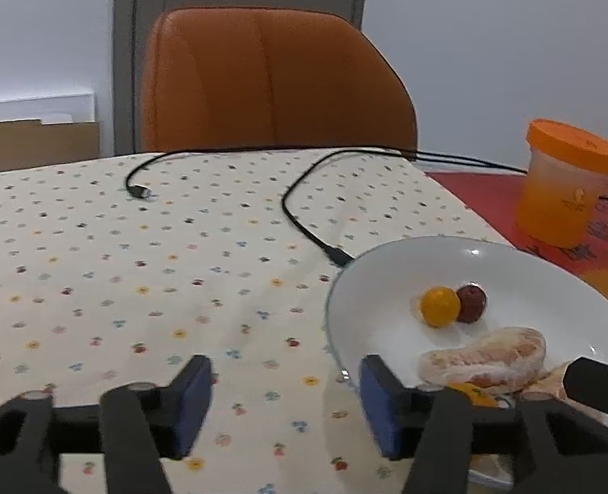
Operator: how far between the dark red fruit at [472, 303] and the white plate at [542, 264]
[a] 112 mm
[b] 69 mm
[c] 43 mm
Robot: b
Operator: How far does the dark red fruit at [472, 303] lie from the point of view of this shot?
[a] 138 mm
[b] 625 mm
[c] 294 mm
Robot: c
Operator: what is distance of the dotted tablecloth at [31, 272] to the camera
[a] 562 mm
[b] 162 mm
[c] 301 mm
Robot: c
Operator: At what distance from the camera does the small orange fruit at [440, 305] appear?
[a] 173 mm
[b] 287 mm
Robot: b
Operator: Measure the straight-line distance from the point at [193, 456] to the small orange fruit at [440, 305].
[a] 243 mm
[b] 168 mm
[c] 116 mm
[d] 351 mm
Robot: b
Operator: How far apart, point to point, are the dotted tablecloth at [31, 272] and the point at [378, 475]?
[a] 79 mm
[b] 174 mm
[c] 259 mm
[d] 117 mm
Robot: c
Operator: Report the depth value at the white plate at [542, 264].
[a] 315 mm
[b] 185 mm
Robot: a
